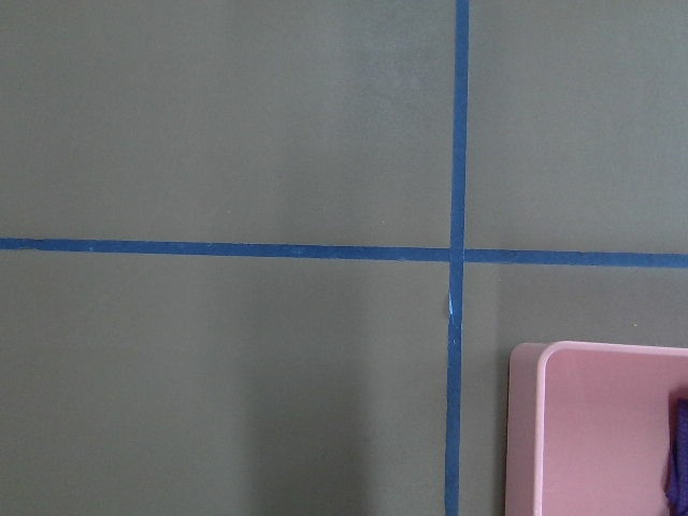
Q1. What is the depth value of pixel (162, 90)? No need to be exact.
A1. 0.41 m.

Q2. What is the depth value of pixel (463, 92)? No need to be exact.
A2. 0.38 m.

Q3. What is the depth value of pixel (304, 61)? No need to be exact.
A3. 0.40 m.

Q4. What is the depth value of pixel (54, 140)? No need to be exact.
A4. 0.41 m.

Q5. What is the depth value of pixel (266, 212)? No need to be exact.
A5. 0.39 m.

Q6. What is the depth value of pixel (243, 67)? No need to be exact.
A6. 0.40 m.

